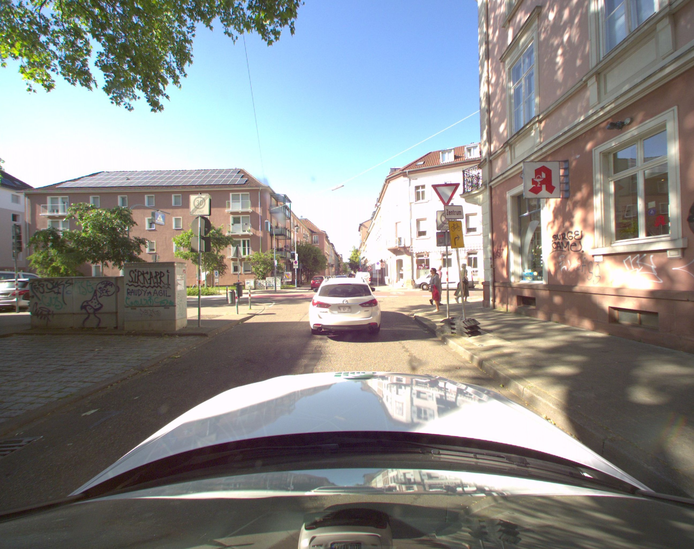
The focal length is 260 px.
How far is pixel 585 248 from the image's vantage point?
5.46 metres

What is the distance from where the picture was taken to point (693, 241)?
3.75m

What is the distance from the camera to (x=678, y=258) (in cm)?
392

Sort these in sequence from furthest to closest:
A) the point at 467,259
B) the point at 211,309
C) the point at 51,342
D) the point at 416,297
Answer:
1. the point at 467,259
2. the point at 416,297
3. the point at 211,309
4. the point at 51,342

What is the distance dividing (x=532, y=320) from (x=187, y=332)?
889cm

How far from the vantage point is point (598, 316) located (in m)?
5.16

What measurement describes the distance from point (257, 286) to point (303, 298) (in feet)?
43.5

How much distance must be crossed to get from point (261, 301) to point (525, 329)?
12.4 m

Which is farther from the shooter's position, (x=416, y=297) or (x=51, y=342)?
(x=416, y=297)

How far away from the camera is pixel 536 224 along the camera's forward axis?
729 cm

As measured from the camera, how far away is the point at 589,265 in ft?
17.7

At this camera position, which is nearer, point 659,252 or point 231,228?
point 659,252

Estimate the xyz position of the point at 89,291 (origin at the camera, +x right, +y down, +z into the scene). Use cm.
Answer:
(-731, 52, 722)

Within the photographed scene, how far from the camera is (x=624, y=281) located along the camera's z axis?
4.70m

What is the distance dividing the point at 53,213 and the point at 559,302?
163 ft

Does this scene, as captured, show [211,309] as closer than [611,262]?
No

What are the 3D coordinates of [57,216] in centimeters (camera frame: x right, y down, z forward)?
(-3552, -672, 3132)

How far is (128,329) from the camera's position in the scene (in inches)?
280

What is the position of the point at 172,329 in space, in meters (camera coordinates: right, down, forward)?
(-4.94, 1.54, 7.14)

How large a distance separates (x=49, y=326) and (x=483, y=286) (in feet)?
44.0

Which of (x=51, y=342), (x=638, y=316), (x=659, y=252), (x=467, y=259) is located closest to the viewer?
(x=659, y=252)

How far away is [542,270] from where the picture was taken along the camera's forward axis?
21.9ft

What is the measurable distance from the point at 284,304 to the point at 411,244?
1805 centimetres
